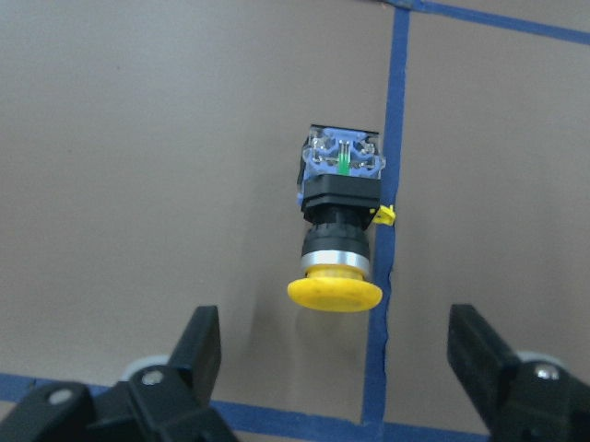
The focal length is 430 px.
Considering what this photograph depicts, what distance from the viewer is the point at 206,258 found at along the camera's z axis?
0.20 metres

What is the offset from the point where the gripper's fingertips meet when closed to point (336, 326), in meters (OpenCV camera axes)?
(0.004, 0.009, 0.034)

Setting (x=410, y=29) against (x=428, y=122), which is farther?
(x=410, y=29)

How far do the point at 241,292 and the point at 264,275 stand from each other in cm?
1.2

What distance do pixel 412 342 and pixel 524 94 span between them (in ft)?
0.53

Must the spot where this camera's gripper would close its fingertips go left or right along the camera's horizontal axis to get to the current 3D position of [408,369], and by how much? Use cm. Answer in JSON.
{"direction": "right", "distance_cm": 3.5}

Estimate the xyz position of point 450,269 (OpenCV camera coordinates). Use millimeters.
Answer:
(71, 24, 207)

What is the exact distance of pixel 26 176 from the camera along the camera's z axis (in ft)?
0.66

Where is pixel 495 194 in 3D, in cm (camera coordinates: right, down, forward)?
(10.0, -1.3, 22.4)

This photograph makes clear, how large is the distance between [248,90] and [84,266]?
4.70 inches

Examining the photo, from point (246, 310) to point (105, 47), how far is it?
0.16m

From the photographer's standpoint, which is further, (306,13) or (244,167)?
(306,13)

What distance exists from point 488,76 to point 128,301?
22.8cm

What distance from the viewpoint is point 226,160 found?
8.47 inches

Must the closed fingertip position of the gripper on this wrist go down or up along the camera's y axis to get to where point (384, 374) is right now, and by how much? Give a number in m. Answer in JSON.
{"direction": "down", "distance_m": 0.029}

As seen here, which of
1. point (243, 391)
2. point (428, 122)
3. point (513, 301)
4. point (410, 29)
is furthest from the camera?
point (410, 29)

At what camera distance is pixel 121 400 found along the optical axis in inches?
3.86

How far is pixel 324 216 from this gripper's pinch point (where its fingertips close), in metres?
0.05

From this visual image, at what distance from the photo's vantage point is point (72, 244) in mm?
193

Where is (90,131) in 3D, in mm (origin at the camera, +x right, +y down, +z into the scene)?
(-105, -44, 213)

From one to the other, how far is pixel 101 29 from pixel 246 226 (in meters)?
0.14

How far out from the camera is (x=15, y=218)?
0.19 meters

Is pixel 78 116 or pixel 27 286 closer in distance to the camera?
pixel 27 286

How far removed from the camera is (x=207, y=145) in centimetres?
21.7

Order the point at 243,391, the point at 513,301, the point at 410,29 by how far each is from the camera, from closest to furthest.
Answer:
the point at 243,391 < the point at 513,301 < the point at 410,29

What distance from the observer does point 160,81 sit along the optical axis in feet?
0.74

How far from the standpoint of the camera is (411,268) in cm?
20.6
